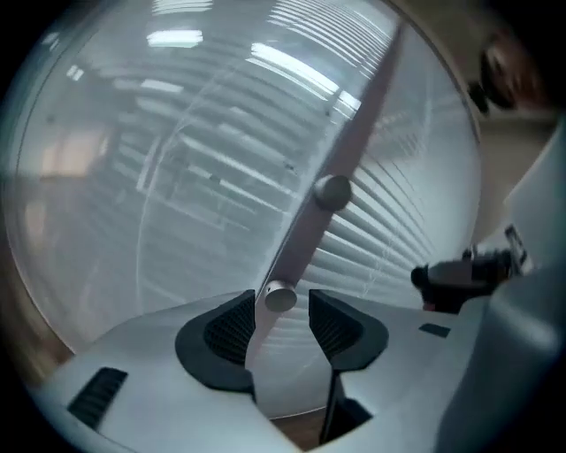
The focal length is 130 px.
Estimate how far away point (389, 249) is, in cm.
17.6
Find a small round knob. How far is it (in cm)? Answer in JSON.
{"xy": [332, 189], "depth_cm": 9.1}
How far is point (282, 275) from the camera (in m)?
0.106
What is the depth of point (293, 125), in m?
0.115
